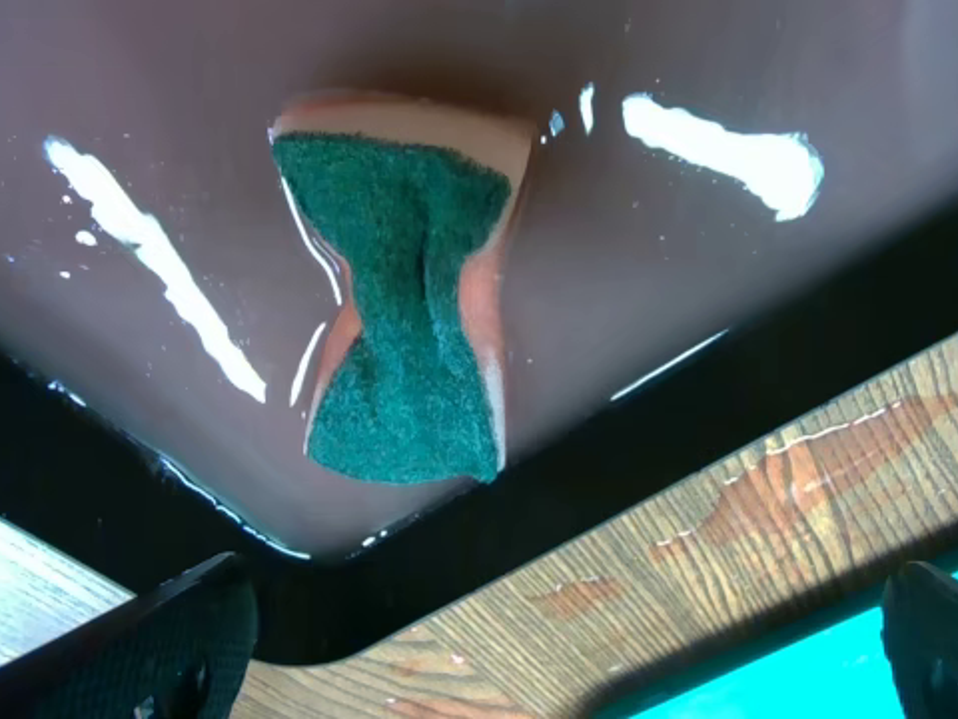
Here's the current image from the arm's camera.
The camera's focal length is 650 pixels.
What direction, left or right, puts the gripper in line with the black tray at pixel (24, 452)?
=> left
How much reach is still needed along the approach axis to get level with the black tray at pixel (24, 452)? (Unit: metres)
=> 0.060 metres
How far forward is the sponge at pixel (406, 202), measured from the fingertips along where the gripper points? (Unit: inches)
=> 2.2 inches
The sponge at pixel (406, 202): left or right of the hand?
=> left
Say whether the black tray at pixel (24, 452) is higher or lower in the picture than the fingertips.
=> higher
